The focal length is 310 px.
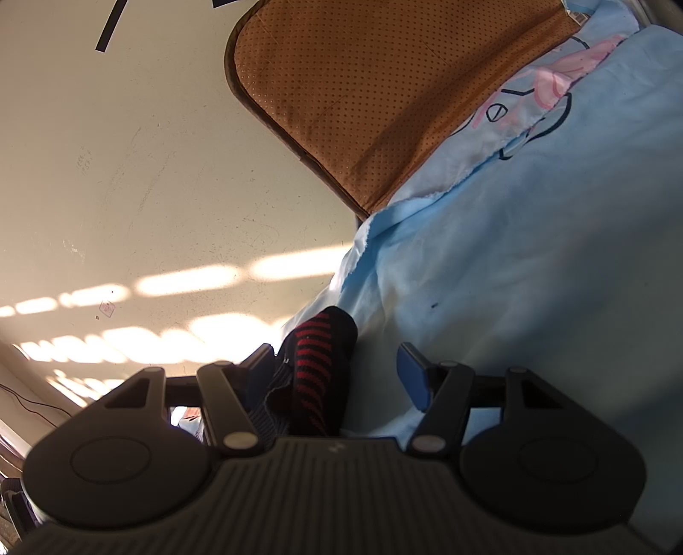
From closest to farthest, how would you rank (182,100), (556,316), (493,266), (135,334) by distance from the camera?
(556,316) < (493,266) < (182,100) < (135,334)

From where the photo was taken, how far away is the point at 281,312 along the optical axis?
371 mm

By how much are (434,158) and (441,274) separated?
0.406ft

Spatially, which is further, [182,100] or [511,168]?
[182,100]

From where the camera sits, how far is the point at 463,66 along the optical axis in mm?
204

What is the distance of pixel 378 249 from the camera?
24.9 cm

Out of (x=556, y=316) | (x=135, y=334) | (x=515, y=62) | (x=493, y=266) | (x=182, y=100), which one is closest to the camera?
(x=556, y=316)

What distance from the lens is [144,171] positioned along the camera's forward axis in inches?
11.49

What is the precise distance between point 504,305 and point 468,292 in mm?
26

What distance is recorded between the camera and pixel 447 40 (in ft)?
0.64

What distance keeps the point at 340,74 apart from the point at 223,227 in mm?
194

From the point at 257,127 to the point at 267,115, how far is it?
0.03 metres

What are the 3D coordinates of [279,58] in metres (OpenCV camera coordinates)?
(-0.045, -0.193, 0.213)

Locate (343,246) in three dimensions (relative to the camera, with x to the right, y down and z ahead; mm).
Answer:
(10, -45, 321)

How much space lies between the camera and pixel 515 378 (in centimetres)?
8.0

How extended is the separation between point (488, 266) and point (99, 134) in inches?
16.11

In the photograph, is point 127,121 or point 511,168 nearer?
point 511,168

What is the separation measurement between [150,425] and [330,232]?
0.896 feet

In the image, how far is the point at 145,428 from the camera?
60 mm

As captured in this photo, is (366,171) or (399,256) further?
(366,171)

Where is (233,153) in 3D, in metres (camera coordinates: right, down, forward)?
(-0.098, -0.134, 0.280)

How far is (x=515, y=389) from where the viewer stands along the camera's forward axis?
0.07m

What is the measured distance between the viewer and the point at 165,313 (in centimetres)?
38.8
